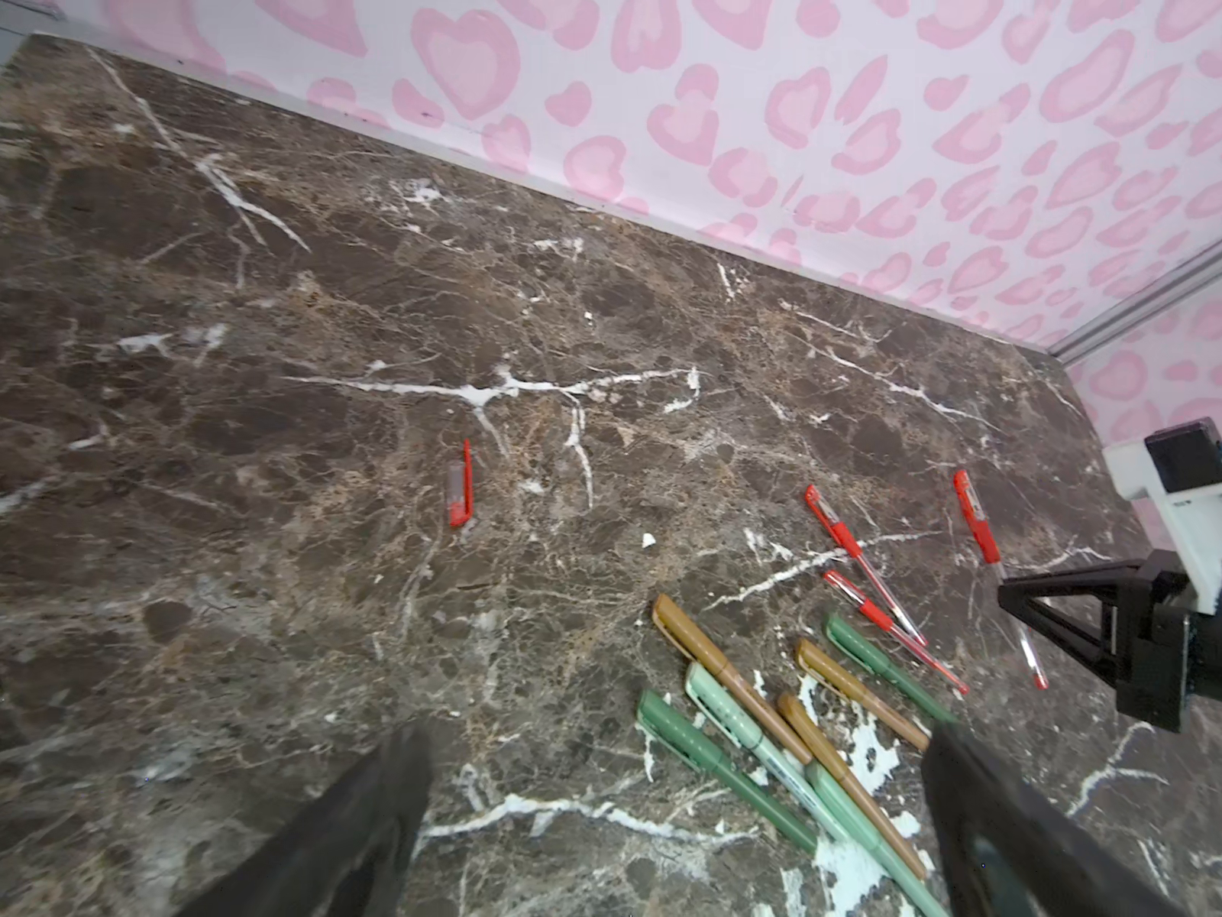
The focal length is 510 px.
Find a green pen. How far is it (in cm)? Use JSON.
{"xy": [672, 730], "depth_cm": 29.1}
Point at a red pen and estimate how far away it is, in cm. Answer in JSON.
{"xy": [835, 578], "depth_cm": 39.9}
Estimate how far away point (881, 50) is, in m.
0.42
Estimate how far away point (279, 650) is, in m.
0.24
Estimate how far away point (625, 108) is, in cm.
43.0
